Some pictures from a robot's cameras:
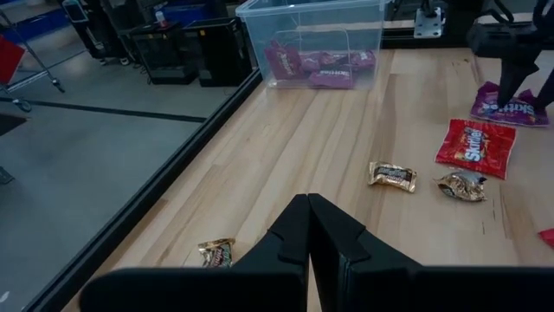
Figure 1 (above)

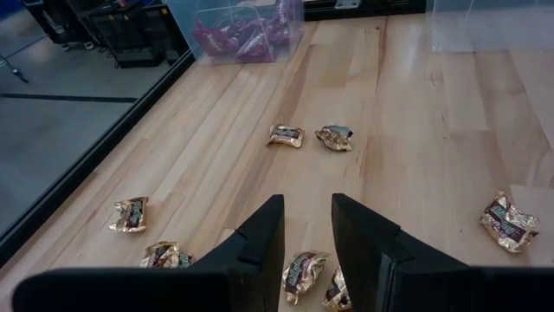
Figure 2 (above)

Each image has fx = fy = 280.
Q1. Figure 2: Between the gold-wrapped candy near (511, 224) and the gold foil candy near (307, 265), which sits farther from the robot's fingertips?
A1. the gold-wrapped candy

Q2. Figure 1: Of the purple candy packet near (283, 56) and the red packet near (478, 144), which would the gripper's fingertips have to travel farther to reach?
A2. the purple candy packet

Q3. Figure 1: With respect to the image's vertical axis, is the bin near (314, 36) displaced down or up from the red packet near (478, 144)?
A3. up

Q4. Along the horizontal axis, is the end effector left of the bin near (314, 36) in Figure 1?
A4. yes

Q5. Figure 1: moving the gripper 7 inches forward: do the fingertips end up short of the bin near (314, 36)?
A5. yes

